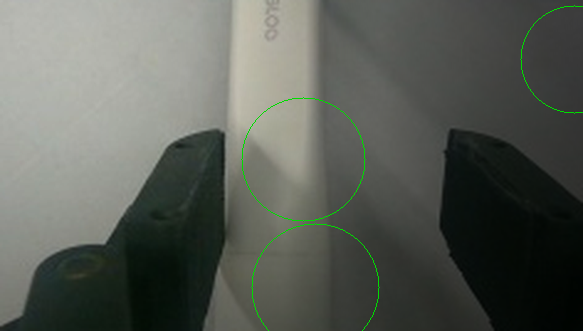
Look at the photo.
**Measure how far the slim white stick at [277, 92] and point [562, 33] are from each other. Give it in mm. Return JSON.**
{"result_mm": 72}

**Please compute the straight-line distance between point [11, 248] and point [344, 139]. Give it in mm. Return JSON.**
{"result_mm": 90}

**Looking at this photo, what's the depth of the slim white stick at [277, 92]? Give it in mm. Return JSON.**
{"result_mm": 120}

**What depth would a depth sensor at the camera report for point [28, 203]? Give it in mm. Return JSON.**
{"result_mm": 139}

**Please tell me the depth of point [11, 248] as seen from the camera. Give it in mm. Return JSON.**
{"result_mm": 138}

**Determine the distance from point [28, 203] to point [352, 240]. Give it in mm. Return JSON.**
{"result_mm": 84}

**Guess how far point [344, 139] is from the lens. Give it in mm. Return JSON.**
{"result_mm": 133}

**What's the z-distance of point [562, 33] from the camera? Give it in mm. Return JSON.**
{"result_mm": 130}

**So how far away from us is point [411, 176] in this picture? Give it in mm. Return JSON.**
{"result_mm": 130}

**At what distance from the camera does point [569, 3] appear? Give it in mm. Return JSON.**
{"result_mm": 130}

